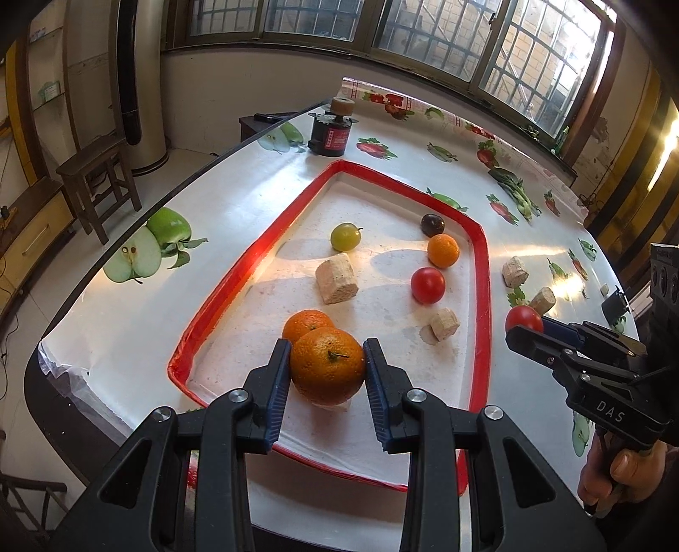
- Work out how far the spot at pixel (192, 160) is from the camera's viewpoint. [cm] Tell me briefly.
- Estimated at 160.7 cm.
- Tell me which of the spot at pixel (291, 490) and the spot at pixel (368, 178) sits nearer to the lens. Tell me briefly.
- Closer: the spot at pixel (291, 490)
- Estimate the true distance between the spot at pixel (488, 417) and the spot at pixel (368, 178). [cm] Tell me briefly.
- They're about 29.8 cm apart.
- How far off is the spot at pixel (488, 417) from whoever took this picture? [cm] Tell me briefly.
- 6.0 cm or so.
